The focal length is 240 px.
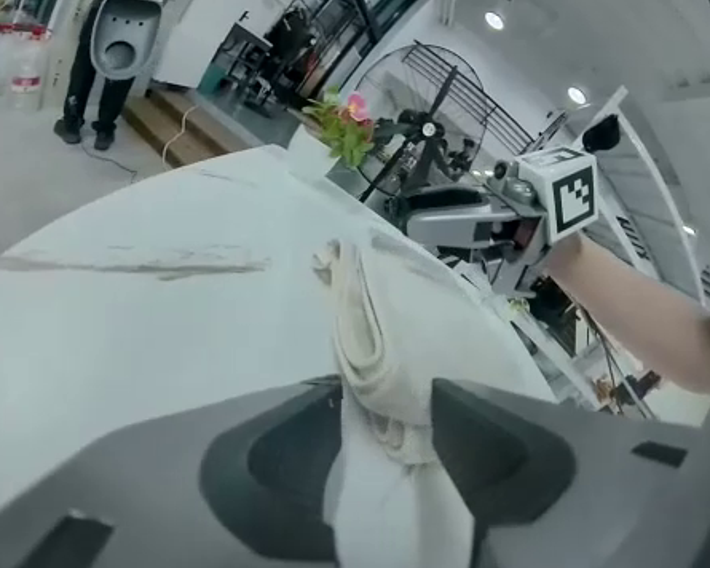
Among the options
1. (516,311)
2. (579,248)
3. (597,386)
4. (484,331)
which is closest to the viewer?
(579,248)

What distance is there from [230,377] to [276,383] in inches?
0.98

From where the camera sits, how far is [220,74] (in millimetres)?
1874

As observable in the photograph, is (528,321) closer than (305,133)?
No

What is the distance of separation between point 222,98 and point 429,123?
2.403 metres

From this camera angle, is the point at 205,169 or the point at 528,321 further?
the point at 528,321

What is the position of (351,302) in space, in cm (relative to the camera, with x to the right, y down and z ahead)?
(-0.3, 1.7, 21.6)

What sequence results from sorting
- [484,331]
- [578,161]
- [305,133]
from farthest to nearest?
[484,331] → [305,133] → [578,161]

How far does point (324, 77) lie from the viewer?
162.92 inches

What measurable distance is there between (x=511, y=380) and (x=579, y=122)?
5.902 ft

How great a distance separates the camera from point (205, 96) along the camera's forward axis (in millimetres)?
1803

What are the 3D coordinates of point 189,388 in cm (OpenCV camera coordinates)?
(-7.7, 4.9, 9.8)

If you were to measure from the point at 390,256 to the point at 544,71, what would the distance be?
7.403 metres

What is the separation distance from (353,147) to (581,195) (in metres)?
0.311

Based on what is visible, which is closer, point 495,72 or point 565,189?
point 565,189

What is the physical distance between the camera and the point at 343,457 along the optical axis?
0.117 m

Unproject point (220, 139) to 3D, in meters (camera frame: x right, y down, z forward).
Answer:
(-1.068, -1.089, 1.584)

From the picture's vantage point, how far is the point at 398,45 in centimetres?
430.0

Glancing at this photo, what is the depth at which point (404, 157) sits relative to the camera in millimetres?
1171

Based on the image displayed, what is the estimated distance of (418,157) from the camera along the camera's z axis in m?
1.151

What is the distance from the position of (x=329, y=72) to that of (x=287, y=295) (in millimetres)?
6028

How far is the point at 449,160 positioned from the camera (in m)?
1.166

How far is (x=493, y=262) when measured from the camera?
0.231 m
